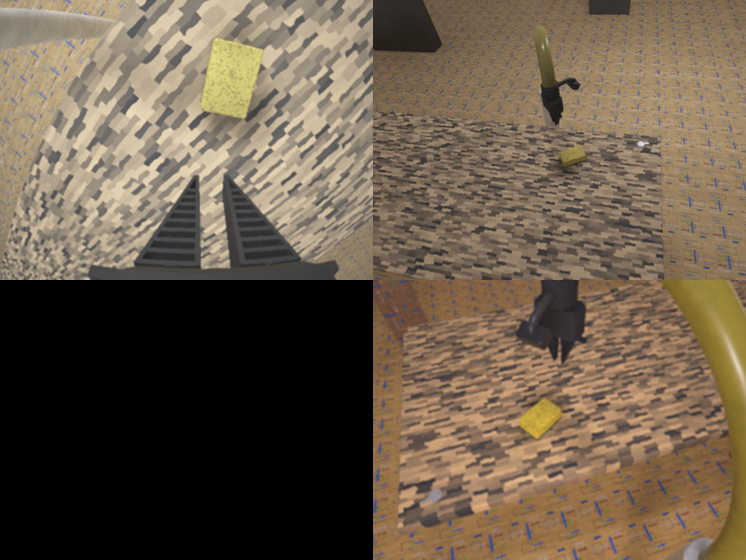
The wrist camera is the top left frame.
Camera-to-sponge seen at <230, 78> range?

10 in.

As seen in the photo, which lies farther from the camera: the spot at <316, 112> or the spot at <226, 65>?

The spot at <316, 112>.

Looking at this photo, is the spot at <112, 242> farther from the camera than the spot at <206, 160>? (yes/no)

Yes.

